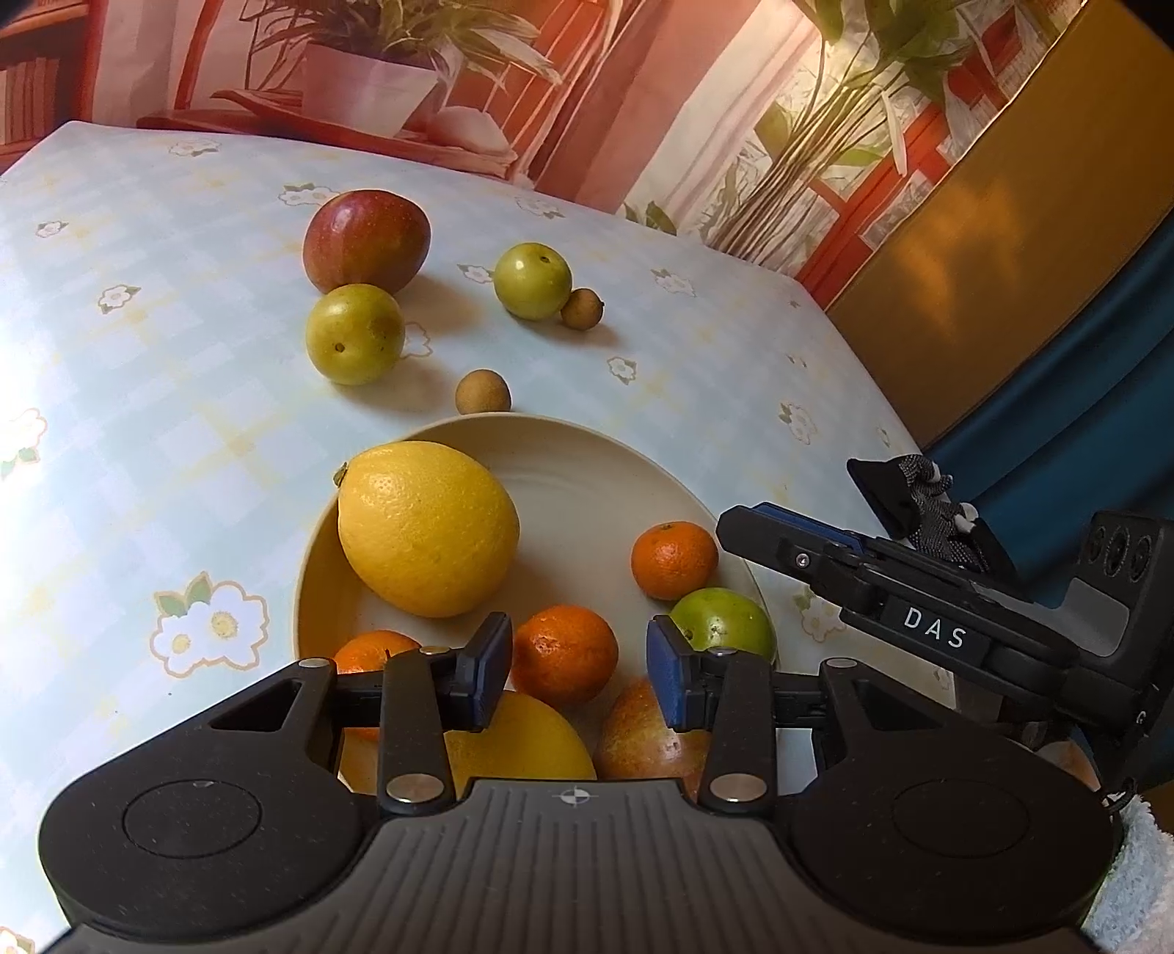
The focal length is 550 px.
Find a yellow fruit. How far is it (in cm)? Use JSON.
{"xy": [425, 521], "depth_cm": 15.8}
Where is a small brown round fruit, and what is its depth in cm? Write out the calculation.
Location: (483, 389)
Endpoints: (455, 393), (507, 389)
Span in pixels = √((507 - 455)² + (393 - 389)²) = 52 px
Actual span ≈ 2.5 cm
Distance from the camera = focal length · actual span / span in pixels = 550 · 2.5 / 52 = 26.4 cm
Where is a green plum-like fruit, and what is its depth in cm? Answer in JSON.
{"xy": [532, 276], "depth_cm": 29.9}
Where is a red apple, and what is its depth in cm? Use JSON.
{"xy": [368, 236], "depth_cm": 23.7}
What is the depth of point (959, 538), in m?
0.412
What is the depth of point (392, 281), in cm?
25.9
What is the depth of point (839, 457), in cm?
41.3
